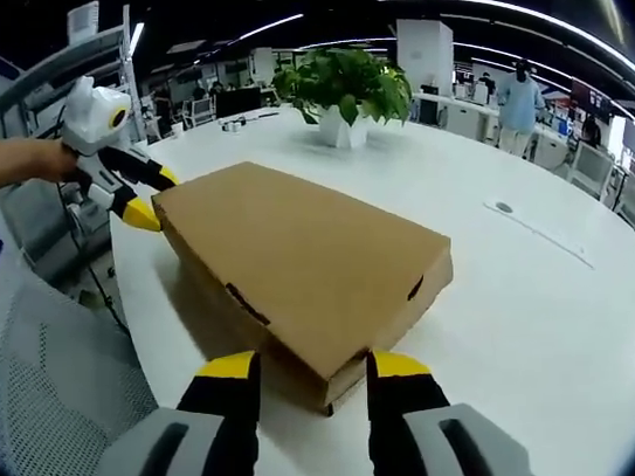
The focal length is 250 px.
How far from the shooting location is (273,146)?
0.722 meters

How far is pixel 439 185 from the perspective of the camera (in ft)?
1.523

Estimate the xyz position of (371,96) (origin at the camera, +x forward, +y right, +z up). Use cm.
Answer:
(53.8, 13.7, 35.7)

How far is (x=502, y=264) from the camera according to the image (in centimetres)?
27.4

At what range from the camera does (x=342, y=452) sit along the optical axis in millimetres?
134

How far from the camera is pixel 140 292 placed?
0.268 metres

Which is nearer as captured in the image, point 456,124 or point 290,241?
point 290,241

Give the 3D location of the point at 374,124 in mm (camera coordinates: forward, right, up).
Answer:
(914, 235, 464)

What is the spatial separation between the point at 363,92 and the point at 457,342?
57.2cm

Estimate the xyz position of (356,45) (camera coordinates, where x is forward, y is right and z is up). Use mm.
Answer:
(4822, 1016, 4945)

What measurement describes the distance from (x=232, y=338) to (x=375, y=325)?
0.168m

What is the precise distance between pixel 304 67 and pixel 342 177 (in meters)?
0.330

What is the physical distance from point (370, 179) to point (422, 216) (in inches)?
6.13

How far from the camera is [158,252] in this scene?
0.337 m

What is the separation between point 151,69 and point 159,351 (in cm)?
701.7

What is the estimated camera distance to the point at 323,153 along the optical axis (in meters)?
0.630

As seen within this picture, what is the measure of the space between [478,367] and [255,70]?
696.6 cm

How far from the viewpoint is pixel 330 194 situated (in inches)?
8.31

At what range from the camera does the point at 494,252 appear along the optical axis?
0.971 ft

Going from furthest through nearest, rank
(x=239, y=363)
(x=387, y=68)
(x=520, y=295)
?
(x=387, y=68) > (x=520, y=295) > (x=239, y=363)

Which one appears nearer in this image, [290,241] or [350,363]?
[350,363]

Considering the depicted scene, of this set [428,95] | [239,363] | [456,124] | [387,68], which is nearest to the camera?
[239,363]

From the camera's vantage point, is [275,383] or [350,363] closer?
[350,363]
